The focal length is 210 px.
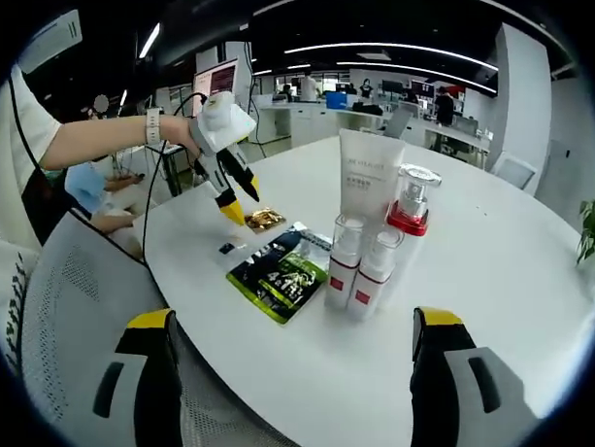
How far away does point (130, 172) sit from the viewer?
124.1 centimetres

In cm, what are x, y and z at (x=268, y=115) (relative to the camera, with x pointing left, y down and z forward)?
(50.8, -190.2, 323.7)

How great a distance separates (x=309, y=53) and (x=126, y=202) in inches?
215.96

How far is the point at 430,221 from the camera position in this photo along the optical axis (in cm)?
36.1

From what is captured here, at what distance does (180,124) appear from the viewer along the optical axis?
24.0 cm

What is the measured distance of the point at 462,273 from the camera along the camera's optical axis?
0.804 ft

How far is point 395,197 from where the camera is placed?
0.530 feet

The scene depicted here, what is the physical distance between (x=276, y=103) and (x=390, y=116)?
216.1 centimetres

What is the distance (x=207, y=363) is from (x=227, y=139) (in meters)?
0.273

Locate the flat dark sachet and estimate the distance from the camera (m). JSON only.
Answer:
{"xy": [279, 271], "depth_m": 0.275}

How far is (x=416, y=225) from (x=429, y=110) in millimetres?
4854

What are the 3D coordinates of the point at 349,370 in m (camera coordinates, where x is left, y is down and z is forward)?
(-0.053, 0.148, 0.163)

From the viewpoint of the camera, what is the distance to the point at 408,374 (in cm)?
14.7

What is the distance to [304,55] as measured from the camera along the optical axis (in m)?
4.109

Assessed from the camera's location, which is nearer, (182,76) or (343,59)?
(182,76)

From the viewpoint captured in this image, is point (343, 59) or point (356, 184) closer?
point (356, 184)

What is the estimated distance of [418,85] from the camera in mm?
3240
